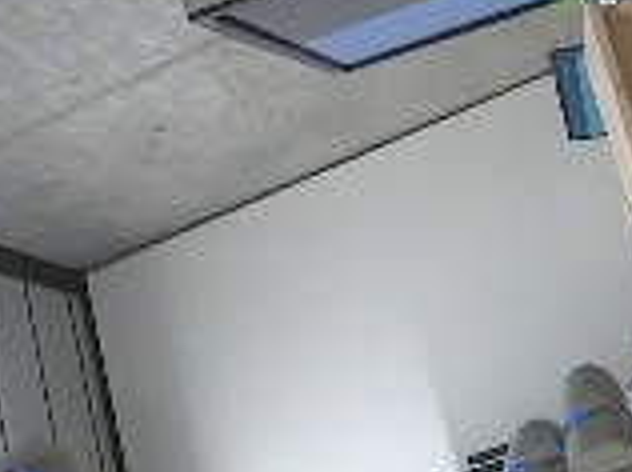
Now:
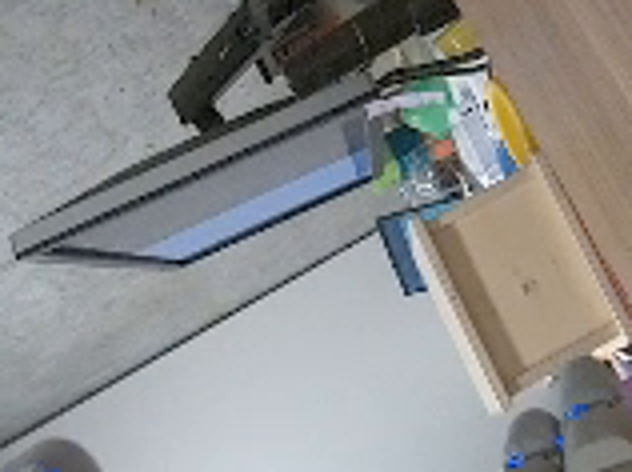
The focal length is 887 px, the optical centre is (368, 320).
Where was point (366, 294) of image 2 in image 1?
[528, 139]
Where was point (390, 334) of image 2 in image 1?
[544, 180]
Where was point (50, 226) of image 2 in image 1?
out of view
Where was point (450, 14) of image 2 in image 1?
out of view
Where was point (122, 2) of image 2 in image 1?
out of view
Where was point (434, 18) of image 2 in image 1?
out of view
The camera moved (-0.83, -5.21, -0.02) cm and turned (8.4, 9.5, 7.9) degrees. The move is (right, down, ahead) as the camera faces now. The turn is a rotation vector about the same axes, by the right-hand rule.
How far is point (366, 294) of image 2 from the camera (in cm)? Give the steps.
Same point in image 1: (528, 139)
Lens distortion: small, but non-square pixels can throw off triangulation
Depth by eye: about 251.1 cm
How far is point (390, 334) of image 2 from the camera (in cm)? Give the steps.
Same point in image 1: (544, 180)
Lens distortion: small, but non-square pixels can throw off triangulation
Depth by eye: about 247.1 cm
